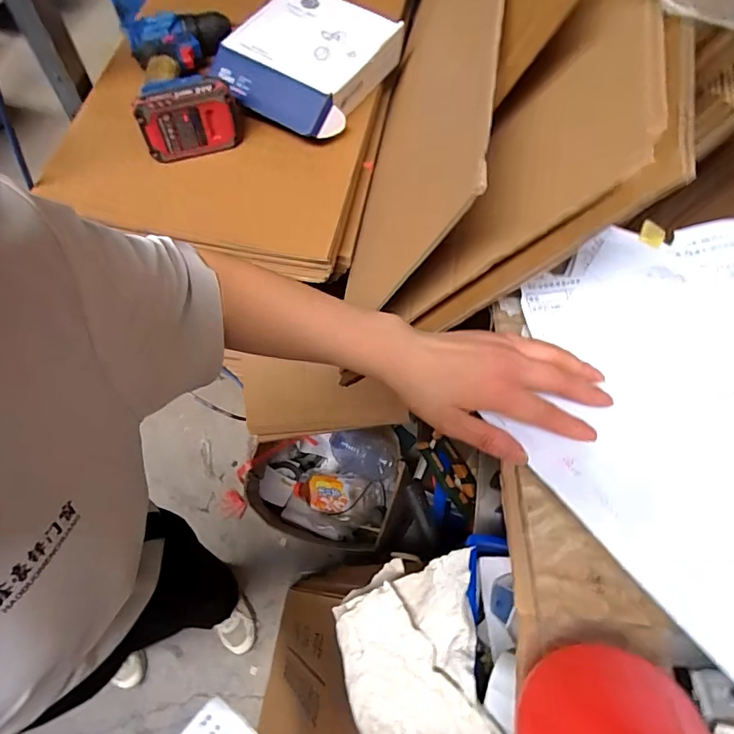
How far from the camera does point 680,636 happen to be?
12.65 inches

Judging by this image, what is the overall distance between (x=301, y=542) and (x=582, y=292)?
107.3cm

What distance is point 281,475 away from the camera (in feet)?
4.25

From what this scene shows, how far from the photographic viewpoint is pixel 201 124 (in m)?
0.63

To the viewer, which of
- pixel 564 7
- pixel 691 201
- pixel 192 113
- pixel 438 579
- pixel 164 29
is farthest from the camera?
pixel 164 29

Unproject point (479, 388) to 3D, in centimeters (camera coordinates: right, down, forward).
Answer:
(7.5, 1.6, 34.0)

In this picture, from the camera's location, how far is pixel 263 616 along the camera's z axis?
121.0 cm

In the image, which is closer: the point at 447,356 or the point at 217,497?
the point at 447,356

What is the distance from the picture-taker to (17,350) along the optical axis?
0.652ft

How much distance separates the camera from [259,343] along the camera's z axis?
0.41 m

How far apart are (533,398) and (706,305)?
7.94 inches

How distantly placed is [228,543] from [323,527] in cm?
34.0

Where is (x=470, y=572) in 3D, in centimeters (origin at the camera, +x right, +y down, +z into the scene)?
(9.6, 19.5, 45.9)

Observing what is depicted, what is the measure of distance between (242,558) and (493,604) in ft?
3.20

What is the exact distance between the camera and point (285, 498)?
49.30 inches

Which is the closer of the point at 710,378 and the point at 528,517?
the point at 528,517

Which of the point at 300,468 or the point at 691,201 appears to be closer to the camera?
the point at 691,201

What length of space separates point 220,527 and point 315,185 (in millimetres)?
1002

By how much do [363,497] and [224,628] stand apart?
0.50 metres

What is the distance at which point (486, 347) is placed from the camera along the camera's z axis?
1.169 ft

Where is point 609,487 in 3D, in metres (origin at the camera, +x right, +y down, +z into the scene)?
(0.174, 0.089, 0.366)

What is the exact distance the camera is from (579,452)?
0.37 m

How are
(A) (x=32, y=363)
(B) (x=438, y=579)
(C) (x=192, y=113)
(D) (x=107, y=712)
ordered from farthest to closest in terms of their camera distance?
(D) (x=107, y=712)
(C) (x=192, y=113)
(B) (x=438, y=579)
(A) (x=32, y=363)
